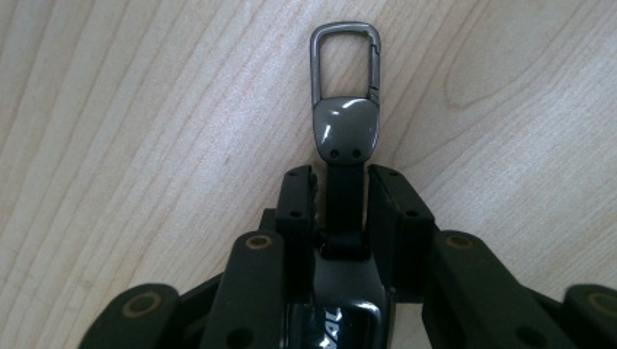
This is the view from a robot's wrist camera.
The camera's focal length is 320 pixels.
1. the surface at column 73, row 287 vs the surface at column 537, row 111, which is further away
the surface at column 73, row 287
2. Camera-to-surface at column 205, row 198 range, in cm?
11.8 cm
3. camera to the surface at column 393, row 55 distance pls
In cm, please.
9.9 cm
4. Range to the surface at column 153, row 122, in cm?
11.0 cm
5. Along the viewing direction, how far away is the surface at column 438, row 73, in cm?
10.0 cm
